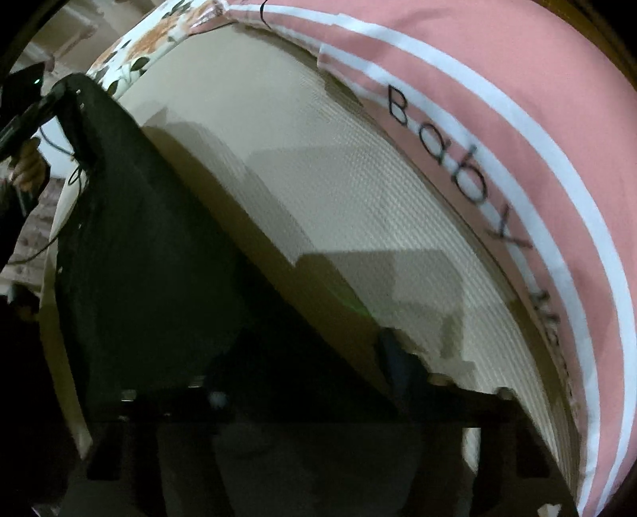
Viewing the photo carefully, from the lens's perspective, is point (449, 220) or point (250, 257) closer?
point (449, 220)

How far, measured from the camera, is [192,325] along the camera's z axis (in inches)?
5.81

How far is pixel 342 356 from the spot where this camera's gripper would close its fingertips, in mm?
17

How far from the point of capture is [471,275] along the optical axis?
0.372 ft

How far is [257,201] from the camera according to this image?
0.513ft

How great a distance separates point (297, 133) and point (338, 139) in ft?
0.10

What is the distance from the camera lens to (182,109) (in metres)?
0.21

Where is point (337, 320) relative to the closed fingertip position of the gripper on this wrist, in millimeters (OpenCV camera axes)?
(10, -9, 2)

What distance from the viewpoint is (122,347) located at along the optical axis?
153 millimetres

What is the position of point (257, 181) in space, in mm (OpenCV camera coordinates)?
(-40, -61, 159)

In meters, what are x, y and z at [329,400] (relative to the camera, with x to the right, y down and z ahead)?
(0.007, 0.070, 0.118)

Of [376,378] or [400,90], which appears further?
[376,378]

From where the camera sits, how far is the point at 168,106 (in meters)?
0.23

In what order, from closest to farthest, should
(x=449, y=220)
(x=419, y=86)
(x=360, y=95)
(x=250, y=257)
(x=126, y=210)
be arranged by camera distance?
1. (x=419, y=86)
2. (x=360, y=95)
3. (x=449, y=220)
4. (x=250, y=257)
5. (x=126, y=210)

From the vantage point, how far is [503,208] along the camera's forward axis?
2.61 inches

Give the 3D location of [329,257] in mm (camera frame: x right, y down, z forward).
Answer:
(7, -7, 137)

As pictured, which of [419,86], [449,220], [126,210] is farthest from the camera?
[126,210]

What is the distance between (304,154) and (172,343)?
0.533 ft

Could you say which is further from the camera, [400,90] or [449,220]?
[449,220]

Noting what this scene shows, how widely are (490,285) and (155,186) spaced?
26.4 centimetres

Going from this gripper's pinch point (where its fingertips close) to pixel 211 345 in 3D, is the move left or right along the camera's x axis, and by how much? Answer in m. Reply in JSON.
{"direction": "left", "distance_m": 0.069}

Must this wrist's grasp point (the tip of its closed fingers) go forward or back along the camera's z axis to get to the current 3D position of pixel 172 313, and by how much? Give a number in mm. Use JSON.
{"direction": "forward", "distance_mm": 24}

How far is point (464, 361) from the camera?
0.11 meters

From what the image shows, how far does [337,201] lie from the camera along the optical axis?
0.14 m

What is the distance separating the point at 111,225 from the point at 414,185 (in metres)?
0.27

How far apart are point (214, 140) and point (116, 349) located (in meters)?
0.20
